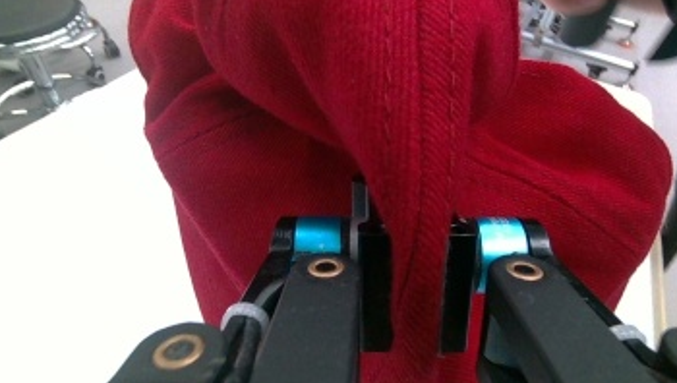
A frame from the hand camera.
Question: Of the two, the spot at (x=151, y=320) and the spot at (x=269, y=171), which is closest to the camera?
Answer: spot at (x=269, y=171)

Question: Of the spot at (x=501, y=356) and the spot at (x=236, y=111), which lies nearer to the camera?
Answer: spot at (x=501, y=356)

Question: What is the depth value of the spot at (x=175, y=260), in inches?
Answer: 12.6

Question: Any idea how far the spot at (x=173, y=76) is from the spot at (x=436, y=35), in inches?
Answer: 3.4

Question: Guess how far the spot at (x=436, y=35) is from the lens. Give it in inches.
Answer: 2.9

Question: Tell me the distance from the viewpoint to the spot at (x=173, y=76). Give it in inches.
Answer: 5.0

